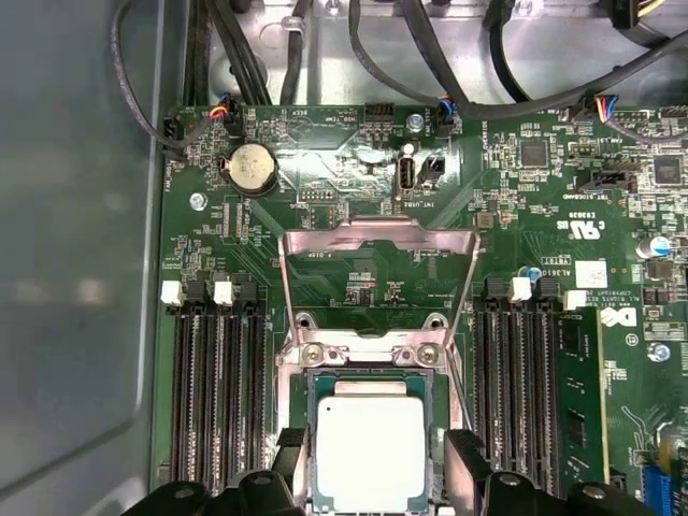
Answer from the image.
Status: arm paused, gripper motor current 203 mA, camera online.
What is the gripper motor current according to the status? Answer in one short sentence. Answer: The gripper motor current is 203 mA.
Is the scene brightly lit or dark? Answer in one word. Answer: Bright
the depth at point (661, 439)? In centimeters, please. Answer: 17.3cm
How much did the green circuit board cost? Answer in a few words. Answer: Can't tell from the photo
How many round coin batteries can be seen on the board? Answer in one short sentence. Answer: There is one round coin battery.
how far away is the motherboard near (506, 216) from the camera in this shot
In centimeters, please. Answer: 18.2cm
